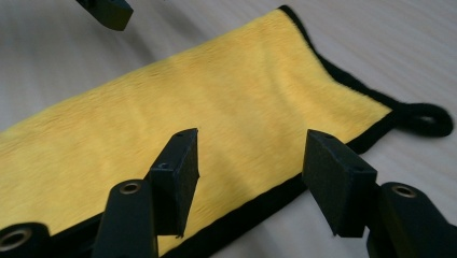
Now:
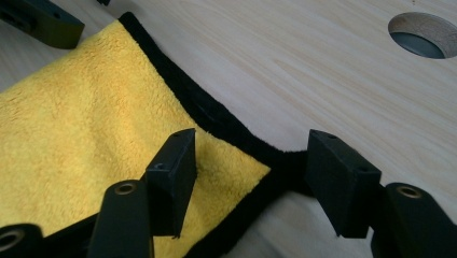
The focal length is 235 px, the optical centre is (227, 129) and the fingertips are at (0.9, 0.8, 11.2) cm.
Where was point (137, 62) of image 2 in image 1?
[293, 37]
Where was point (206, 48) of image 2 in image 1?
[327, 38]
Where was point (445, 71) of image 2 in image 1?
out of view
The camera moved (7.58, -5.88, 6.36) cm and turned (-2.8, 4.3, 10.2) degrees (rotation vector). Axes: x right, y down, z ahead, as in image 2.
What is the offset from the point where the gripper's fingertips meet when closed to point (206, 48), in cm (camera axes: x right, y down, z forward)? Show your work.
In image 1: (327, 38)
Lens distortion: small
Without the rotation = (327, 38) rotated by (2.8, -4.3, -10.2) degrees = (290, 12)
Disparity in x = 290 - 206 = 84 px
Pixels from centre = 290 - 227 = 63 px
Depth = (focal length · move right - pixels from centre · move ahead) / disparity = (235 · 7.58 - 63 · 6.36) / 84 = (1781.3 - 400.68) / 84 = 1380.62 / 84 = 16.4 cm
Right of the camera = (x - centre x) · depth / focal length = (206 - 227) · 16.4 / 235 = -1.5 cm
Down from the camera = (y - centre y) · depth / focal length = (48 - 129) · 16.4 / 235 = -5.7 cm
From the fingertips = (right, down, depth) - fingertips = (-1.5, -5.7, 16.4) - (0.9, 0.8, 11.2) = (-2.4, -6.5, 5.2) cm
Between the fingers? no
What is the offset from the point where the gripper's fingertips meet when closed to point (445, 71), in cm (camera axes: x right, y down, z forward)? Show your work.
In image 1: out of view, so can't triangulate
Estimated depth ≈ 15.0 cm
Right of the camera ≈ 14.1 cm
Down from the camera ≈ -3.8 cm
From the fingertips = (right, down, depth) - fingertips = (14.1, -3.8, 15.0) - (0.9, 0.8, 11.2) = (13.2, -4.6, 3.8) cm
Between the fingers? no
